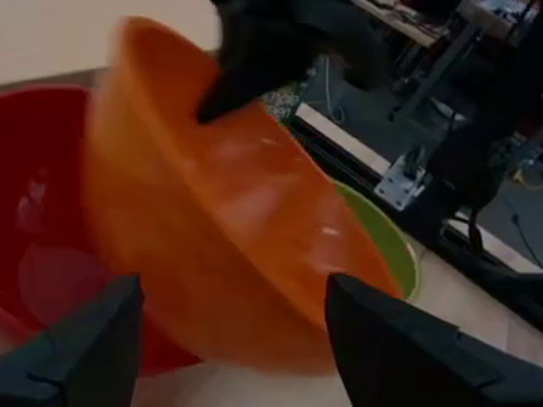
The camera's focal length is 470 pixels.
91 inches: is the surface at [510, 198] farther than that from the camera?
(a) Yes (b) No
a
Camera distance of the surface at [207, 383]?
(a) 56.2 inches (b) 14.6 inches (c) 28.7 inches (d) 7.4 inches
b
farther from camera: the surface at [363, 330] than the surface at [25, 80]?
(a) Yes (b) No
b
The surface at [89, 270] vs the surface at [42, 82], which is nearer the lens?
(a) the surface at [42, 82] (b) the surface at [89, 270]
b
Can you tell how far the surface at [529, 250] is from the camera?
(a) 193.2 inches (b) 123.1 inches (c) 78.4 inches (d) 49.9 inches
b
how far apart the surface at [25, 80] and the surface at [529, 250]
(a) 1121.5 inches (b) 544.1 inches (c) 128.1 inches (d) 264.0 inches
c
